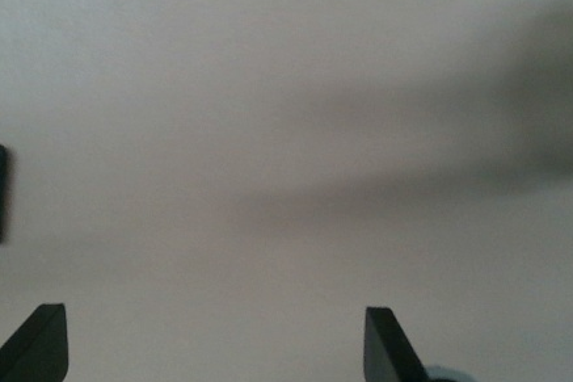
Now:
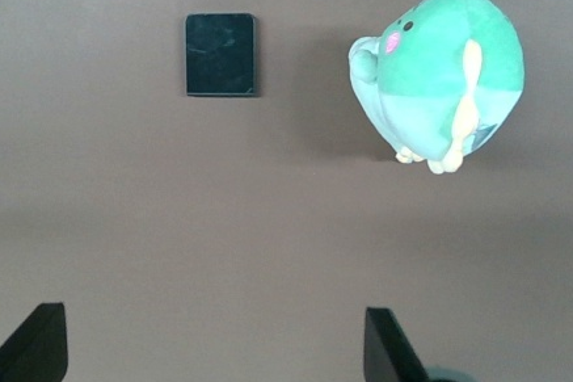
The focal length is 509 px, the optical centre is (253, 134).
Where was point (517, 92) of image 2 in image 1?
out of view
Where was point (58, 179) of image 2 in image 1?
[193, 264]
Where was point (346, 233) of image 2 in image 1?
out of view
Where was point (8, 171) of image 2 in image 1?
[120, 265]
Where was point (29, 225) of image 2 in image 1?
[160, 332]
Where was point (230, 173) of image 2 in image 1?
[438, 219]
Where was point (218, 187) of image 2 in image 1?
[423, 240]
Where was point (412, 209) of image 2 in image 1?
out of view
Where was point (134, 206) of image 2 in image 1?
[306, 285]
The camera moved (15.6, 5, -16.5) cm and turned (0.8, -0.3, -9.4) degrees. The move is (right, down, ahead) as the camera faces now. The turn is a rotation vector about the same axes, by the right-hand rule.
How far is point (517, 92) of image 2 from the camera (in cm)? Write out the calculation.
Same point in image 1: out of view, so can't triangulate
Depth by eye ≈ 35.1 cm
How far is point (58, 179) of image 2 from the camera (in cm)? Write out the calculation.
Same point in image 1: (193, 264)
Lens distortion: small
With the camera's turn undone = (193, 264) rotated by (-0.8, 0.3, 9.4) degrees = (174, 260)
Parallax in x = 174 − 58 = 116 px
Pixels from centre = 174 − 253 = -79 px
Depth = (focal length × move right − pixels from centre × move ahead) / parallax = (509 × 15.6 − (-79) × (-16.5)) / 116 = (7940.4 − 1303.5) / 116 = 6636.9 / 116 = 57.2 cm
